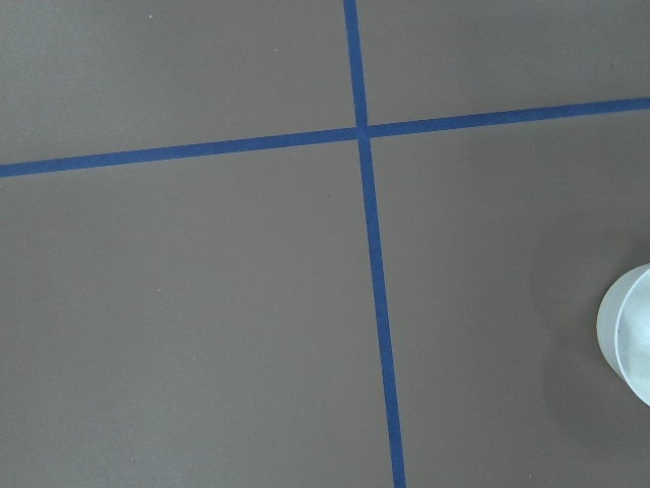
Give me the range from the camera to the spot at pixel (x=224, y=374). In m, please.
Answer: That's 0.383 m.
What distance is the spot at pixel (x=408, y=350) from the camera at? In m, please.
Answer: Around 0.383 m.
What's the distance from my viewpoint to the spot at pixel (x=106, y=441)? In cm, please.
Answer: Close to 38.3 cm.
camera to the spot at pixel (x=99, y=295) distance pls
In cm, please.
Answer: Its depth is about 38.2 cm.
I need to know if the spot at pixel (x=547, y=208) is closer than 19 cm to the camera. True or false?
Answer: false
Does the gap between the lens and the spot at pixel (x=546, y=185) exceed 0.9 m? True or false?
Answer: false
